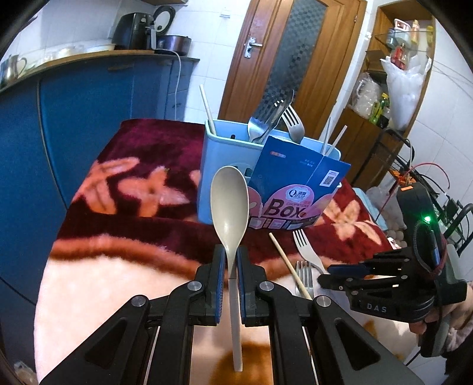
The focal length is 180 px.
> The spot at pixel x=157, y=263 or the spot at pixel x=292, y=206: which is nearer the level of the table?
The spot at pixel x=157, y=263 is lower.
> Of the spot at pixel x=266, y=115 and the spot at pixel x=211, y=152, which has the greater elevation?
The spot at pixel x=266, y=115 is higher.
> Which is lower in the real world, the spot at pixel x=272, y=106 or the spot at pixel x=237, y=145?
The spot at pixel x=237, y=145 is lower.
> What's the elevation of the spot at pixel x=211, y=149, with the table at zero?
It's 0.092 m up.
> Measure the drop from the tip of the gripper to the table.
I'd estimate 0.058 m.
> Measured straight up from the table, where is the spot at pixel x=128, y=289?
Its height is 0.000 m.
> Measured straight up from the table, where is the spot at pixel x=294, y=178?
Its height is 0.082 m.
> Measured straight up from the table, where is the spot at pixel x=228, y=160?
It's 0.085 m up.
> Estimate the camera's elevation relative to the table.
It's 0.170 m up.
